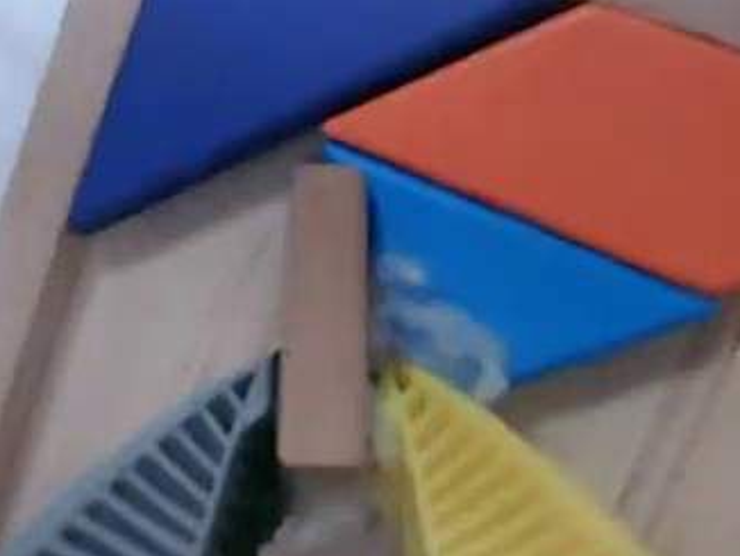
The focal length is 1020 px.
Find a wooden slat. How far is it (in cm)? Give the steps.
Position in the image: (325, 271)
Edges: (323, 164), (323, 468)
Size in pixels = 468 - 164 = 304 px
Physical size ~ 3.4 cm
Distance from the camera = focal length * physical size / size in pixels = 1020 * 3.4 / 304 = 11.4 cm
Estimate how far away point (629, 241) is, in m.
0.112
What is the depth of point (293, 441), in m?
0.106
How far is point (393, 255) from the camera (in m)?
0.118
